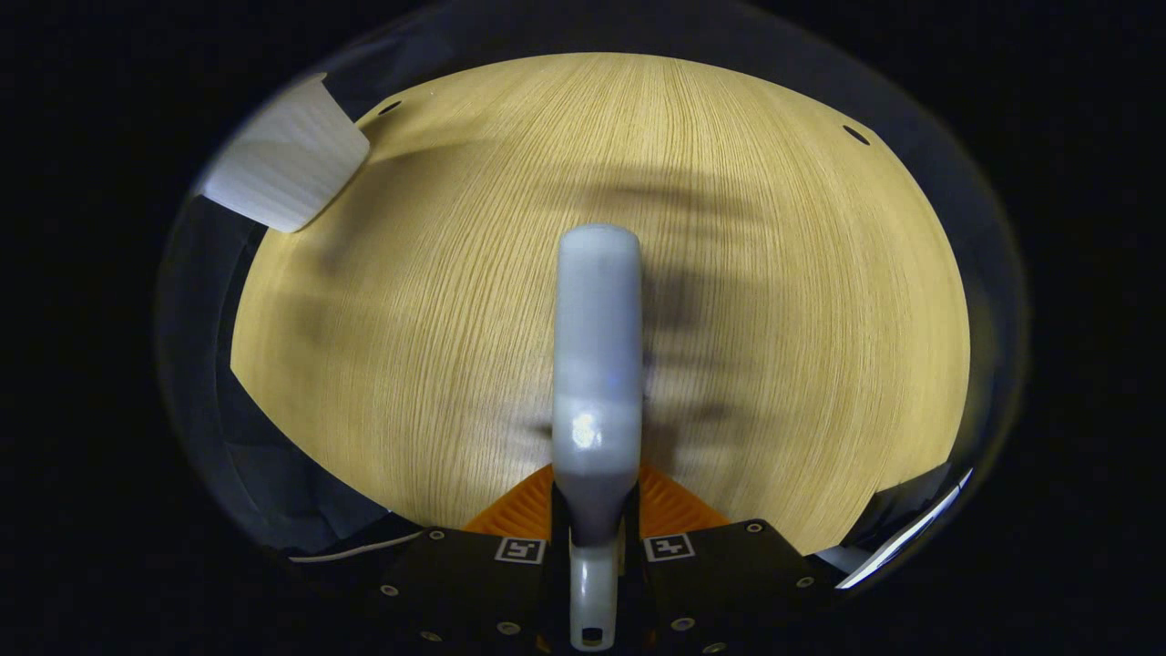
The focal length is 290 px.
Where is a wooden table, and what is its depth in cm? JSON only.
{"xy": [783, 301], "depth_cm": 13.9}
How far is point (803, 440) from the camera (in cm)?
12.5
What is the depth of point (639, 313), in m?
0.107
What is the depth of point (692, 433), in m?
0.136
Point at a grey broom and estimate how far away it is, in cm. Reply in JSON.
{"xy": [597, 346], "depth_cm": 10.0}
